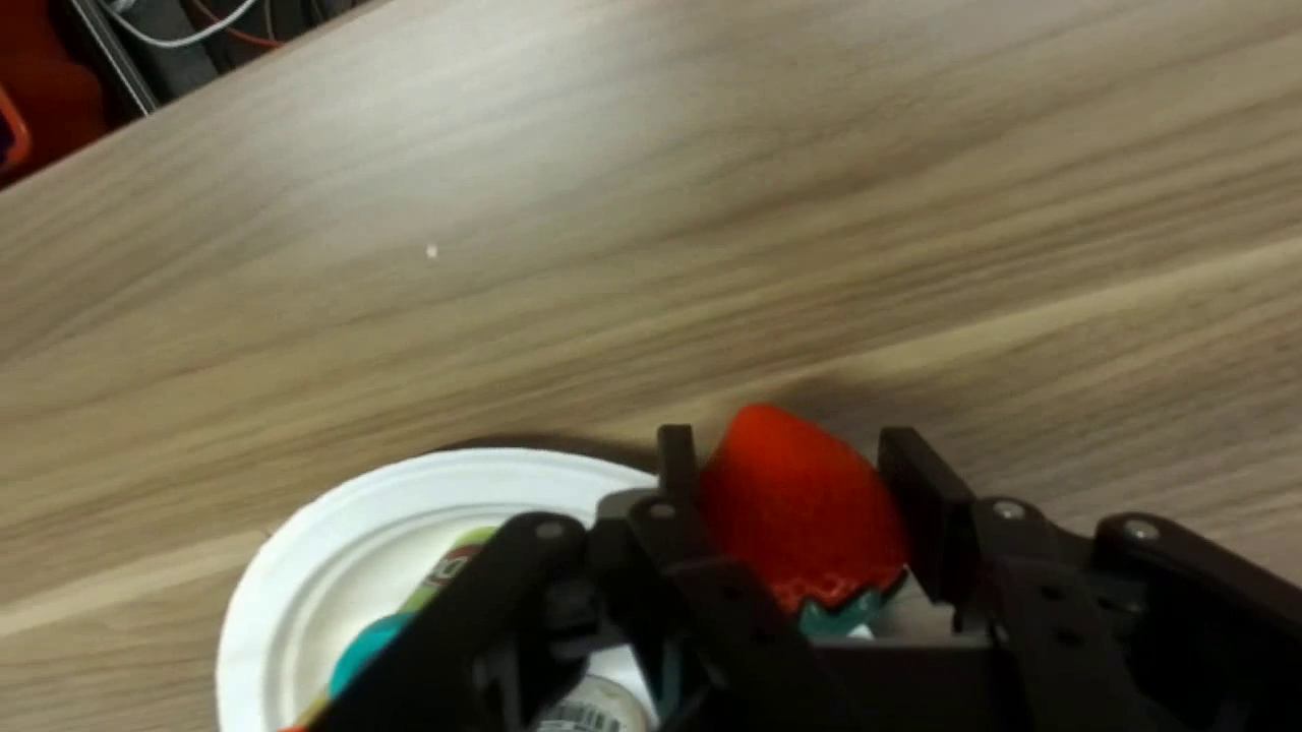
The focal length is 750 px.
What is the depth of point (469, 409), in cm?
21.3
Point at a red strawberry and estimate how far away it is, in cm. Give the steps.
Position in the image: (799, 508)
Edges: (724, 436), (889, 600)
Span in pixels = √((889 - 724)² + (600 - 436)²) = 233 px
Real span ≈ 4.8 cm
Depth = focal length × real span / span in pixels = 750 × 4.8 / 233 = 15.5 cm
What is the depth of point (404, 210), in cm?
19.7
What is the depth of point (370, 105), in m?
0.19
